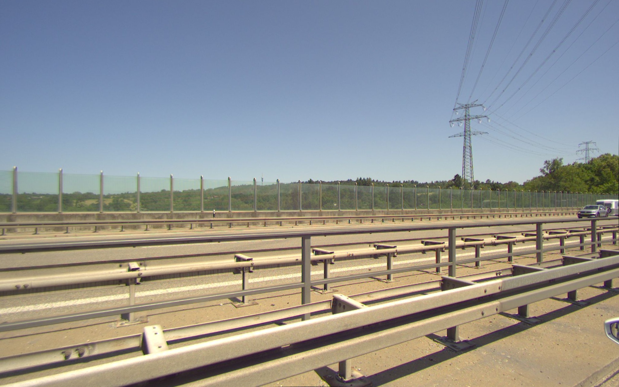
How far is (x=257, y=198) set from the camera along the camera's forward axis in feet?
81.6

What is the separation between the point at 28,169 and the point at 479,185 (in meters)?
43.5

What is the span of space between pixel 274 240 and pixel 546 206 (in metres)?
52.0

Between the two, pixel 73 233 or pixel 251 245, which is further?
pixel 73 233

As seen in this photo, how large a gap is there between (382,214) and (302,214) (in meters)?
8.66

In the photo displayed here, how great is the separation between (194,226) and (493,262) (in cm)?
1834

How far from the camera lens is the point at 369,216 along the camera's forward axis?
1204 inches

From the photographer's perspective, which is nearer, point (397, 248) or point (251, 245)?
point (397, 248)

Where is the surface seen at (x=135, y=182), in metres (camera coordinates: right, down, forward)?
(-11.43, -0.83, 20.59)

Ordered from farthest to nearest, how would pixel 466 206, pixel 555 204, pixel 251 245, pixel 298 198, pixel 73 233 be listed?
pixel 555 204, pixel 466 206, pixel 298 198, pixel 73 233, pixel 251 245

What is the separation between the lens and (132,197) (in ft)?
67.2

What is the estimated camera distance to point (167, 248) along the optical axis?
35.7ft

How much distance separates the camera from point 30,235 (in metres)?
16.4

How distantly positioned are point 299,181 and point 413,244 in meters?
21.6

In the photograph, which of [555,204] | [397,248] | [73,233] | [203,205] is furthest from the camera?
[555,204]

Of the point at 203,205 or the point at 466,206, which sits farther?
the point at 466,206

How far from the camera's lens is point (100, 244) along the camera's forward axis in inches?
473

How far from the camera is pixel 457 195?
38427mm

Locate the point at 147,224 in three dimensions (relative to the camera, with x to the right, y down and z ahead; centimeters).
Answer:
(-1075, 177, 2072)

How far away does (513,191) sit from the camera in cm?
4434

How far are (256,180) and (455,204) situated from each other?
25.2 m

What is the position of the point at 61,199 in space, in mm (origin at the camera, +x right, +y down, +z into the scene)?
(-14754, 230, 18668)

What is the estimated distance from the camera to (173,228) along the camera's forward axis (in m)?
20.1
